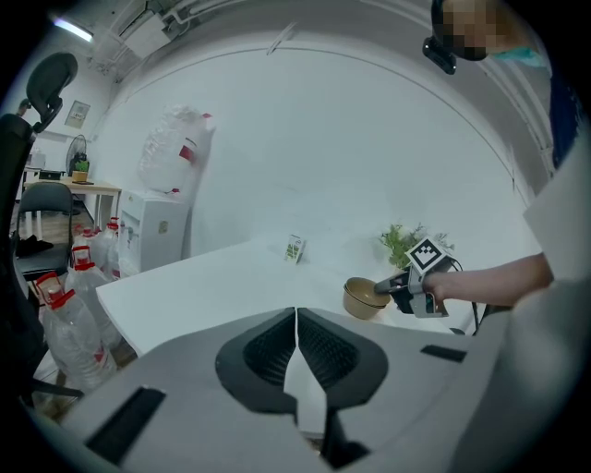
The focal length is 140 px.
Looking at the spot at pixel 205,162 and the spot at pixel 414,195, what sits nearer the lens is the spot at pixel 414,195.
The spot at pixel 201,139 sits 62.4 cm from the camera.
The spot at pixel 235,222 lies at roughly 67.8 cm from the camera.
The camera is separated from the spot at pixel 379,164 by 57.8 cm.
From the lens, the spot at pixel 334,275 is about 57.6 cm away.
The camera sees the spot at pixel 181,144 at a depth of 50.1 cm.
